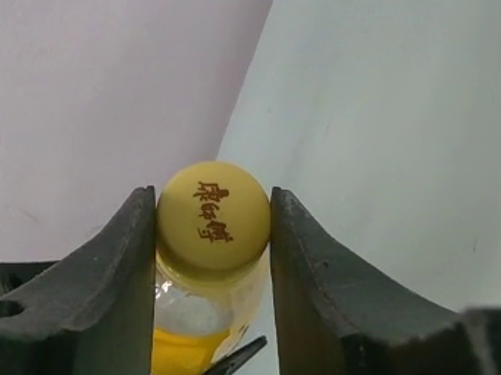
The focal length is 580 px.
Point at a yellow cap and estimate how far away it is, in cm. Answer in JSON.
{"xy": [212, 215], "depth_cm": 13.3}
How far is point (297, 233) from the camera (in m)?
0.111
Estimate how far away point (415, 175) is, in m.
0.496
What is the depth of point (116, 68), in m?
0.830
